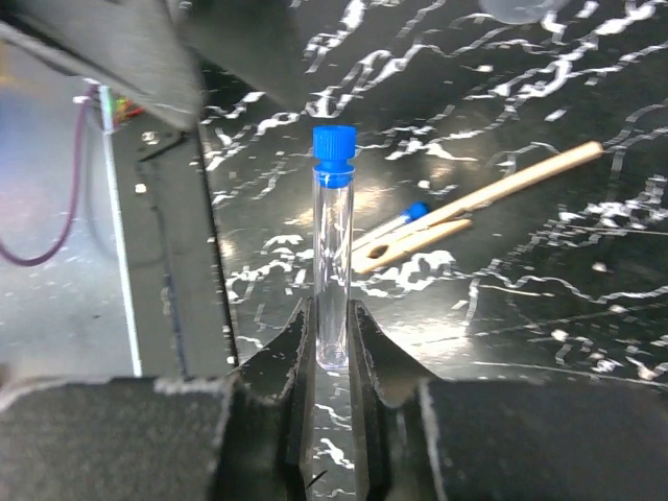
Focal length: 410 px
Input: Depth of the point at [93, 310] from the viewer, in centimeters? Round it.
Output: That's 45 centimeters.
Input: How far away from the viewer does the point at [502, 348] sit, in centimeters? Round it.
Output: Approximately 27 centimeters.
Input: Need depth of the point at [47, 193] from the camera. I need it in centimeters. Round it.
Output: The point at [47, 193] sits about 50 centimeters away.
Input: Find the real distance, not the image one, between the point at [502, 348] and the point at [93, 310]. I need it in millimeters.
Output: 425 millimeters
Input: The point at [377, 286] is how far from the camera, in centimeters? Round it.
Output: Roughly 31 centimeters from the viewpoint.
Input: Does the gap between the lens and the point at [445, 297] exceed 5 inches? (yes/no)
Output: Yes
